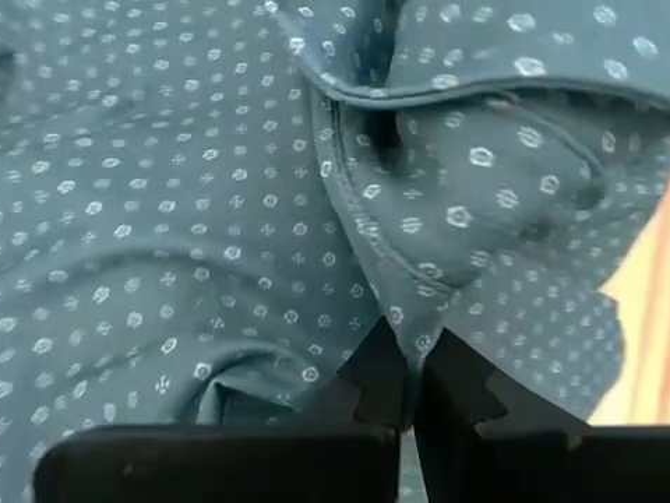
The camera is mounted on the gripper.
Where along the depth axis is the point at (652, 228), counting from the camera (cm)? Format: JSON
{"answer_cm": 18.6}
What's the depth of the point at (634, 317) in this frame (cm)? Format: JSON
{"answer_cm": 18.3}
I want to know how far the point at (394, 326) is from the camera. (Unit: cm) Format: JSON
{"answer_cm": 9.2}
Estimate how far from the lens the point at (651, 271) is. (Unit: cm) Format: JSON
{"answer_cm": 18.4}
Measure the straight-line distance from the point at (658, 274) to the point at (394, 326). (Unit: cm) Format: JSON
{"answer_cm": 15.7}
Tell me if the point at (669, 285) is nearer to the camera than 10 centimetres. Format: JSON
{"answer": false}
